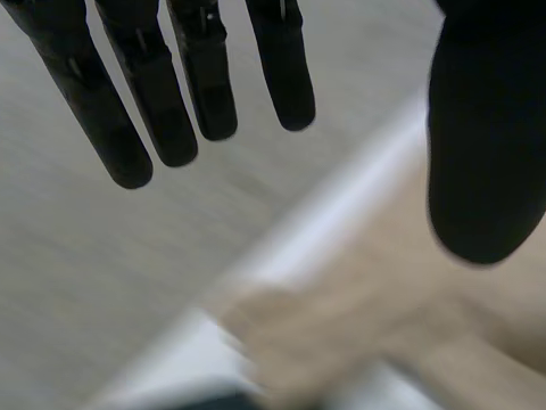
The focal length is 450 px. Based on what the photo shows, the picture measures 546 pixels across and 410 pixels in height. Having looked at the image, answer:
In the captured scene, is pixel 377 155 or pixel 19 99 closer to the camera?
pixel 19 99

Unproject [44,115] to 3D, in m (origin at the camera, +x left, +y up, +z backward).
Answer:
(0.321, 0.126, -0.630)

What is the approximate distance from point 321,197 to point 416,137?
0.19 m

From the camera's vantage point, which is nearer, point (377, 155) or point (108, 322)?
point (108, 322)

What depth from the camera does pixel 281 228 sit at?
76.5 centimetres

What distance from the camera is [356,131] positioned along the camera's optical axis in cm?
80.8

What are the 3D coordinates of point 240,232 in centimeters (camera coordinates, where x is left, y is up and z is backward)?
(5.4, -4.6, -73.9)

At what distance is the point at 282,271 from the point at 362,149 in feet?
0.94

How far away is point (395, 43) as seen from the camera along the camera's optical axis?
82.9 cm

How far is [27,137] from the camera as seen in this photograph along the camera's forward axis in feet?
2.04

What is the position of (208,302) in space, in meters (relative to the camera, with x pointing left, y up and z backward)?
(0.105, -0.159, -0.724)

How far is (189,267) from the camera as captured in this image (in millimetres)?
711

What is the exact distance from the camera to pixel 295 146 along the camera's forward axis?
767mm

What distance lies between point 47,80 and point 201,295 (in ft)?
1.28

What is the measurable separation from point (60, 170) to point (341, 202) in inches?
17.07

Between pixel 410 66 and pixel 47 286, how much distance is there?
0.72 m

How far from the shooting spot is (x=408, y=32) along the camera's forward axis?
83.8 centimetres

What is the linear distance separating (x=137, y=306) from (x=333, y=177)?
1.298 ft

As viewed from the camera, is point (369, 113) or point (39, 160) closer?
point (39, 160)

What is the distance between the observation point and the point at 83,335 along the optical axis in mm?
658

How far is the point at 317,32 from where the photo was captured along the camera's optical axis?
77.3cm
